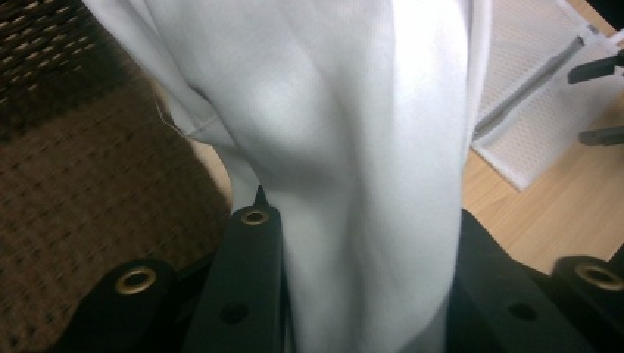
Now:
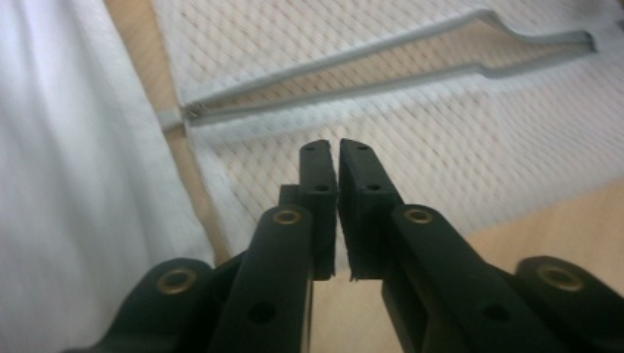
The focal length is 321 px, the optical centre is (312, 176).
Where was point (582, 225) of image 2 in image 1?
[555, 219]
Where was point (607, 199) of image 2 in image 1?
[572, 212]
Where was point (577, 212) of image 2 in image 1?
[555, 212]
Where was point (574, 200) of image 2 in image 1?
[555, 207]
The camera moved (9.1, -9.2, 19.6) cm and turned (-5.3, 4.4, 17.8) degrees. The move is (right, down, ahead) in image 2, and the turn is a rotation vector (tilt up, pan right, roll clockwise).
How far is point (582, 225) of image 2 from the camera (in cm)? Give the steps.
In image 1: (555, 219)
Lens distortion: small
Without the rotation = (555, 219) rotated by (5.3, -4.4, -17.8) degrees = (516, 119)
Parallax in y = 119 - 225 = -106 px
Pixels from centre = 119 - 176 = -57 px
Depth = (focal length * move down - pixels from centre * move ahead) / parallax = (321 * (-9.2) - (-57) * 19.6) / (-106) = (-2953.2 - (-1117.2)) / (-106) = -1836 / (-106) = 17.3 cm
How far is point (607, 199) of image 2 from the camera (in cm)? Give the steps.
In image 1: (572, 212)
Lens distortion: small
Without the rotation = (572, 212) rotated by (5.3, -4.4, -17.8) degrees = (529, 108)
Parallax in y = 108 - 199 = -91 px
Pixels from centre = 108 - 176 = -68 px
Depth = (focal length * move down - pixels from centre * move ahead) / parallax = (321 * (-9.2) - (-68) * 19.6) / (-91) = (-2953.2 - (-1332.8)) / (-91) = -1620.4 / (-91) = 17.8 cm
